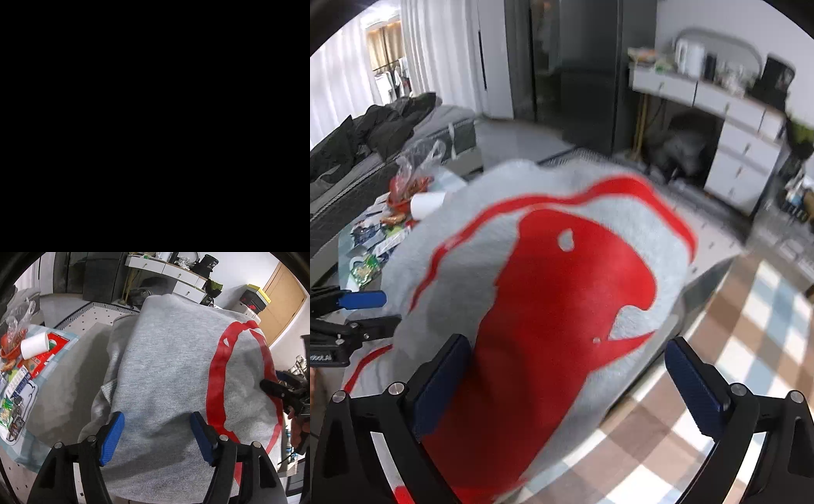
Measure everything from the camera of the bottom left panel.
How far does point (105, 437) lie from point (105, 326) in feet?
0.824

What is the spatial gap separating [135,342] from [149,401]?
0.062 m

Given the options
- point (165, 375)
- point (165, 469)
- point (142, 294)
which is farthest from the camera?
point (142, 294)

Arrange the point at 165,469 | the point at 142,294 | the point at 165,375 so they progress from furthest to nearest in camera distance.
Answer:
the point at 142,294
the point at 165,375
the point at 165,469

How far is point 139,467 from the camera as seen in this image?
3.32 inches

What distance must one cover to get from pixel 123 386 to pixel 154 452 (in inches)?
2.55

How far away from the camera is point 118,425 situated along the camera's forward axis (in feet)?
0.298

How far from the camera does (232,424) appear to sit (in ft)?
0.328

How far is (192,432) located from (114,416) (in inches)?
2.73

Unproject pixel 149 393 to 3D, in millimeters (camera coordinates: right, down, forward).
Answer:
(-5, 14, 111)

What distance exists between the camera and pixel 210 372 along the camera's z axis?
0.405 ft

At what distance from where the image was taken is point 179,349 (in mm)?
130

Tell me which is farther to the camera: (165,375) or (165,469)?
(165,375)

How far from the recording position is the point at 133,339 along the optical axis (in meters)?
0.127

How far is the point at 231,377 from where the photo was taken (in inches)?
4.82

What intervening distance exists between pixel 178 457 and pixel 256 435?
3.49 inches

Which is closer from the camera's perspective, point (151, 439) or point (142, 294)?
point (151, 439)

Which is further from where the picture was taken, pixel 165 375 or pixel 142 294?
pixel 142 294

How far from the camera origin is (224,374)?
0.409 feet

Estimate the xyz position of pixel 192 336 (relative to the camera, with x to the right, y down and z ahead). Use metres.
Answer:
(0.045, -0.050, 0.138)

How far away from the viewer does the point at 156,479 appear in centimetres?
7.9

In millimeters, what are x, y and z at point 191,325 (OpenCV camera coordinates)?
(46, -68, 145)

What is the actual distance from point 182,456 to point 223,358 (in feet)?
0.385
